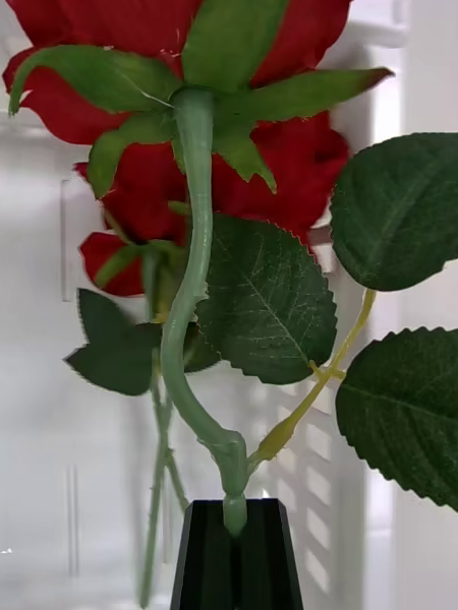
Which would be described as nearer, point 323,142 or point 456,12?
point 323,142

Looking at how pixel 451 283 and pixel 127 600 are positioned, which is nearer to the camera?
pixel 127 600

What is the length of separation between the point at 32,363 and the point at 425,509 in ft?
1.028

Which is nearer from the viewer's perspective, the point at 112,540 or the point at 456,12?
the point at 112,540

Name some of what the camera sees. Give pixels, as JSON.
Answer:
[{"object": "red flower", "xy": [140, 25]}]

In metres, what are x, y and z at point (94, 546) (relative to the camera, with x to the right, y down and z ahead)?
(-0.088, 0.157, 0.255)

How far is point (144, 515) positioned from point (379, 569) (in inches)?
5.84

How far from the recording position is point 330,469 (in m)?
0.213

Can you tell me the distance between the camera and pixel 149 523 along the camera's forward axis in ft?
0.859

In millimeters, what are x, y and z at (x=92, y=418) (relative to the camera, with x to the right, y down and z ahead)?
(-87, 72, 253)

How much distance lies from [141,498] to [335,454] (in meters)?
0.134

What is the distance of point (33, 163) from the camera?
0.240 meters

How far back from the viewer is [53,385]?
247 mm

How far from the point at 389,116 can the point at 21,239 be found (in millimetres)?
211

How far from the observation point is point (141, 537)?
0.857 feet

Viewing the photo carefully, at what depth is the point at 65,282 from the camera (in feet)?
0.808

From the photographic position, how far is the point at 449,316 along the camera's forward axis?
311 mm

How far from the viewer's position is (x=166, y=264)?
0.232 m
